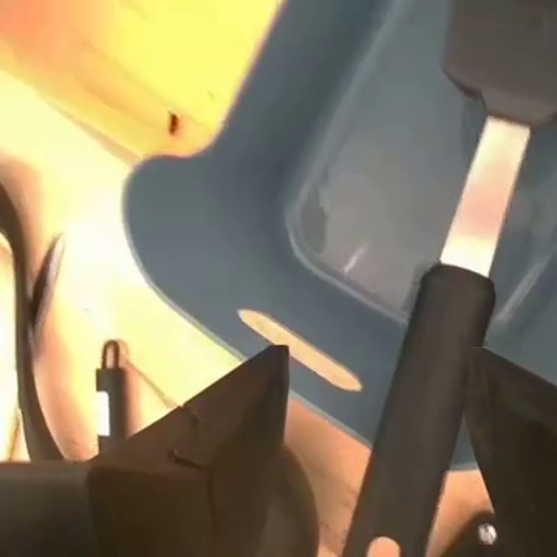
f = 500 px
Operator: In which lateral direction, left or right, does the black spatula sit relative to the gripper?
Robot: right
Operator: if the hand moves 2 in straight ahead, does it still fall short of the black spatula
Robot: yes
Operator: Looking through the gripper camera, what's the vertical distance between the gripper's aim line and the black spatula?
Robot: up: 2.6 in
